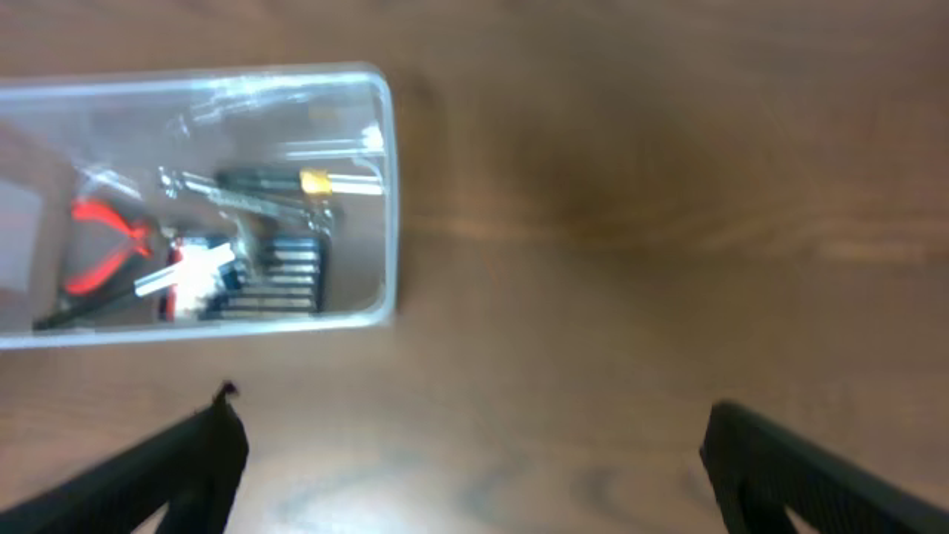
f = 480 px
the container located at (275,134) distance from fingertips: 16.6 inches
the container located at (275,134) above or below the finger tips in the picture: above
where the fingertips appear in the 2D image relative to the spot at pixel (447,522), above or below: above
